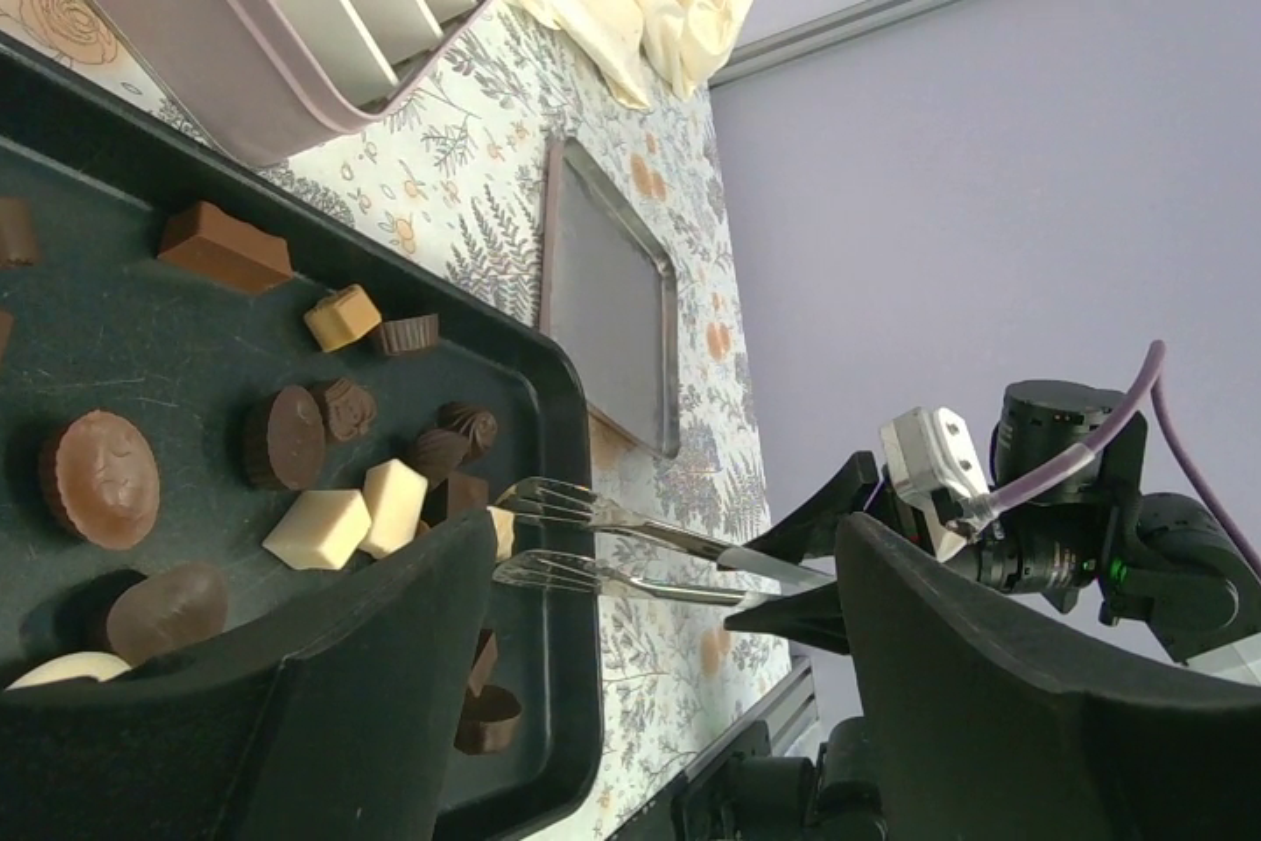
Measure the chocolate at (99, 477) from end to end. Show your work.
Physical size ~ 3.4 cm
Edges: (67, 428), (141, 539)
Apparent size = sqrt((141 - 67)**2 + (539 - 428)**2) = 133 px
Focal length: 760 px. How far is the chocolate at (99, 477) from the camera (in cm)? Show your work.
Depth = focal length * physical size / apparent size = 760 * 3.4 / 133 = 19.4 cm
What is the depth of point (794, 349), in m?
0.897
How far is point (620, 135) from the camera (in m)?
0.621
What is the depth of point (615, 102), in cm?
62.1
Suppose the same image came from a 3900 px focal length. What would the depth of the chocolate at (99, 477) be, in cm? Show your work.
Depth = focal length * physical size / apparent size = 3900 * 3.4 / 133 = 99.7 cm
